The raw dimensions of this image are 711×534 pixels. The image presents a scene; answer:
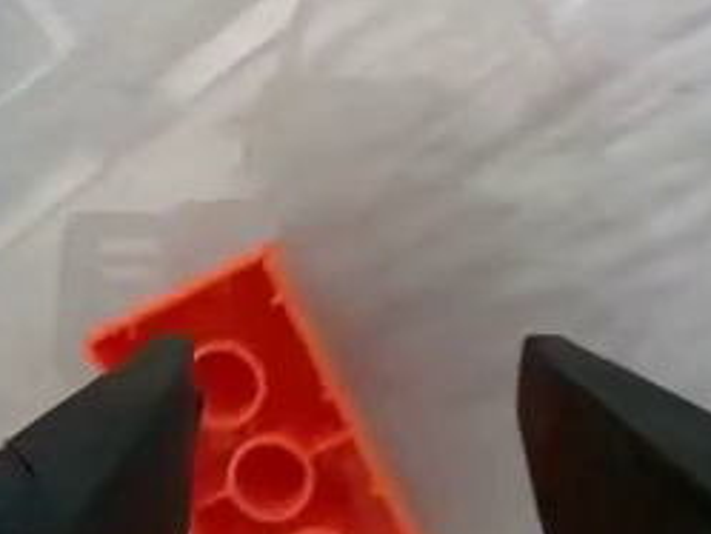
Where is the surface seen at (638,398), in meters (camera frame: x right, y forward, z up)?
(0.026, 0.090, -0.012)

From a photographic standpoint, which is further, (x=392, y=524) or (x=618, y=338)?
(x=618, y=338)

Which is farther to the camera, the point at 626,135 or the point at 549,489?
the point at 626,135

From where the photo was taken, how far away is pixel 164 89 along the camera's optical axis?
153 millimetres

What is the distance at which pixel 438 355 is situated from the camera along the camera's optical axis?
16.1 centimetres

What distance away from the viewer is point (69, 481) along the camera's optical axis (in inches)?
2.73

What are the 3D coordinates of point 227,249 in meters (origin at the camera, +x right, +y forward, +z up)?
(-0.022, 0.157, 0.003)

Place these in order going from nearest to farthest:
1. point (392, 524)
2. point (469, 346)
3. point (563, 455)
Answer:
point (563, 455) < point (392, 524) < point (469, 346)

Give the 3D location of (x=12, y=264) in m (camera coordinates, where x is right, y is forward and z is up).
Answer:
(-0.060, 0.156, 0.000)

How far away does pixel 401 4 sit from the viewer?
0.154 m

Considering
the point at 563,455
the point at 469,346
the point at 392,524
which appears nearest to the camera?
the point at 563,455

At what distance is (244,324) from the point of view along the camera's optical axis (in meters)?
0.140

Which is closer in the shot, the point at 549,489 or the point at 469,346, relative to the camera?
the point at 549,489

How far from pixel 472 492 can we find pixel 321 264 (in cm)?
4.7

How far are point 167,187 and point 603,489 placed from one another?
3.69 inches

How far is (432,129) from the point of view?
156mm

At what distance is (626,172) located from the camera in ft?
0.521

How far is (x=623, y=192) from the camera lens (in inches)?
6.27

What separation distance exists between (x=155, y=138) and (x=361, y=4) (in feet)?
0.135

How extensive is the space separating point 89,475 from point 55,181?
95 mm

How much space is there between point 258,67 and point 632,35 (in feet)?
0.203

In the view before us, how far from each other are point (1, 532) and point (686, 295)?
0.128 metres

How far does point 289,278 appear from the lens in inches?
6.23
